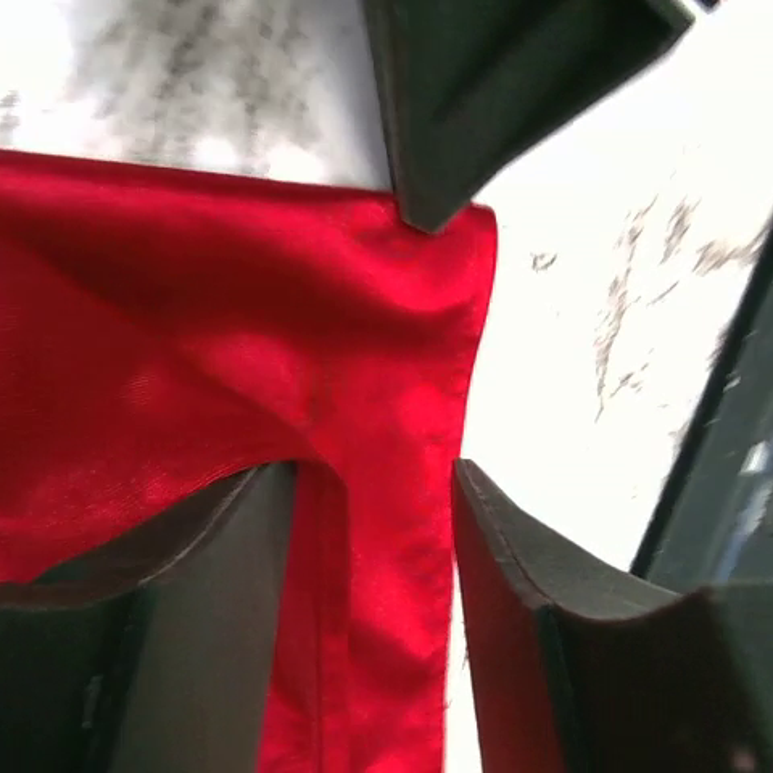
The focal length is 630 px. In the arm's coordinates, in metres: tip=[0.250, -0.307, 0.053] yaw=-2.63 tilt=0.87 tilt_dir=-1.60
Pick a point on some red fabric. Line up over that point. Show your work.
Red fabric: pixel (108, 337)
Spot straight below the gripper: (305, 442)
Error right in the picture: about -0.050 m
Error up in the picture: about 0.033 m
Picture right, in the arm's axes = (cos(yaw), sin(yaw)) = (cos(-2.63), sin(-2.63)) = (-0.872, -0.490)
Picture up, in the arm's axes = (-sin(yaw), cos(yaw)) = (0.490, -0.872)
Move = error right * picture right + error up * picture up = -0.050 * (-0.872, -0.490) + 0.033 * (0.490, -0.872) = (0.060, -0.004) m
Target = tip + move = (0.250, -0.307) + (0.060, -0.004) = (0.310, -0.311) m
Distance to move = sqrt(0.060^2 + (-0.004)^2) = 0.060 m
Lined up already (within 0.02 m)? 0.060 >= 0.02, so no
